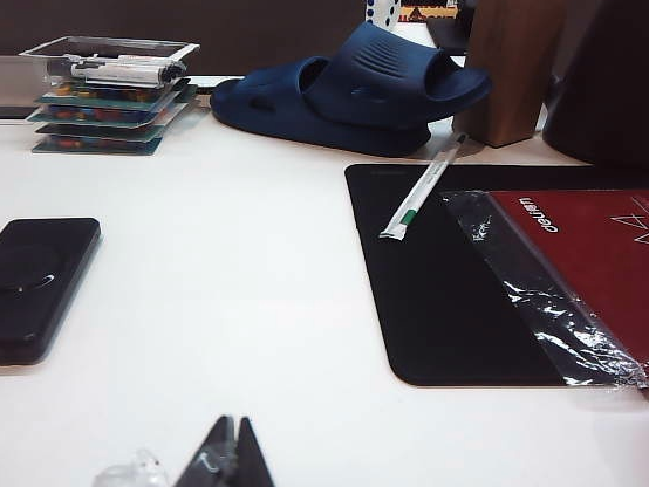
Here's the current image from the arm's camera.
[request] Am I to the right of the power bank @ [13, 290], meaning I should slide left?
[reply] Yes.
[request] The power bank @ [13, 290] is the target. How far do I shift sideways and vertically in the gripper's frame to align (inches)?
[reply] Move the gripper 6.4 in left and 5.1 in down.
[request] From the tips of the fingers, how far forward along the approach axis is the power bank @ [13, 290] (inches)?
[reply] Roughly 7.8 in ahead of the tips.
